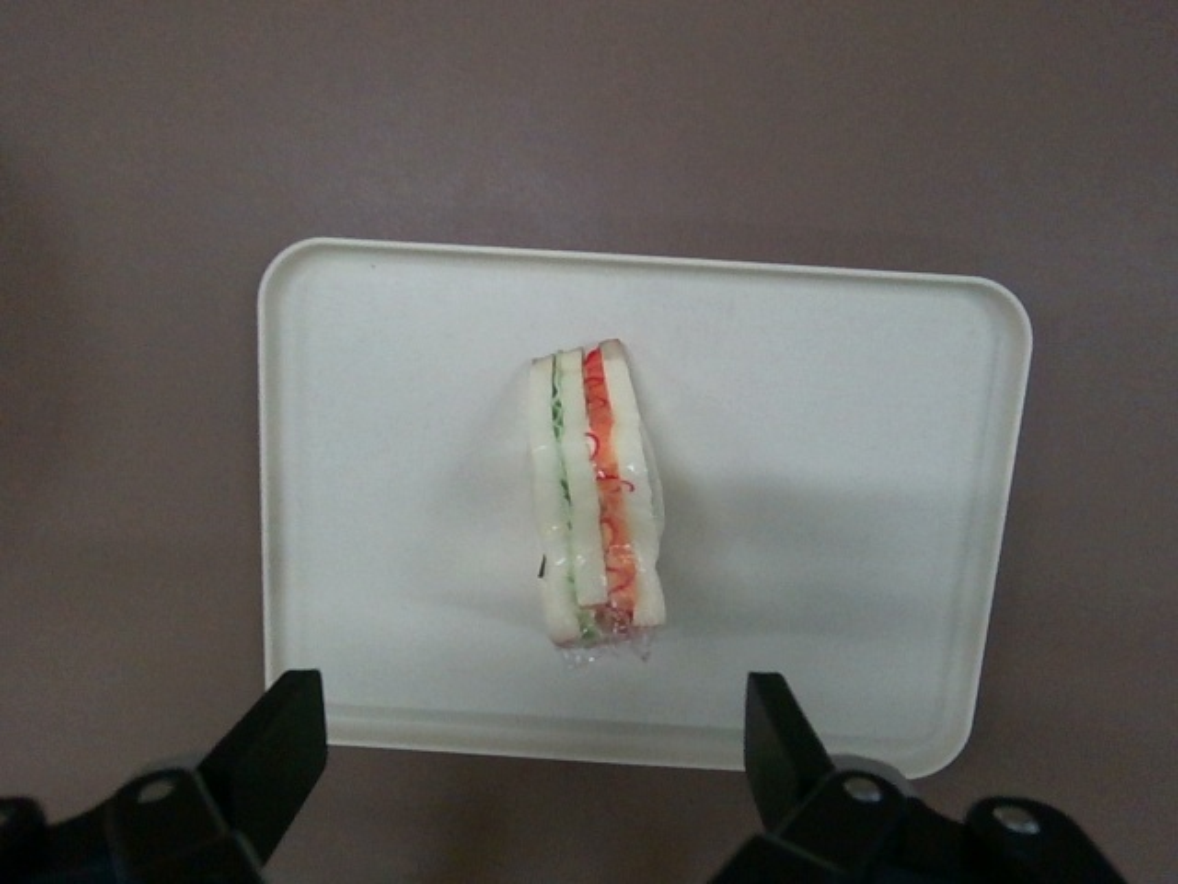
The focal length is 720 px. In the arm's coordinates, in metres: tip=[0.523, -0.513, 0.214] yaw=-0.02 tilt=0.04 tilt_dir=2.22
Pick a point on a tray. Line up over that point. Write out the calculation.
Tray: pixel (832, 413)
Going straight down, the gripper lands at: (569, 536)
Offset right in the picture ≈ 0.129 m
Offset up in the picture ≈ 0.044 m
Picture right, in the arm's axes = (cos(yaw), sin(yaw)) = (cos(-0.02), sin(-0.02)) = (1.000, -0.020)
Picture up, in the arm's axes = (-sin(yaw), cos(yaw)) = (0.020, 1.000)
Move = offset right × picture right + offset up × picture up = 0.129 × (1.000, -0.020) + 0.044 × (0.020, 1.000) = (0.130, 0.041) m
New position = tip + move = (0.523, -0.513) + (0.130, 0.041) = (0.653, -0.472) m
Length of the move = √(0.130² + 0.041²) = 0.136 m
Lined up already (within 0.02 m)? 0.136 ≥ 0.02, so no
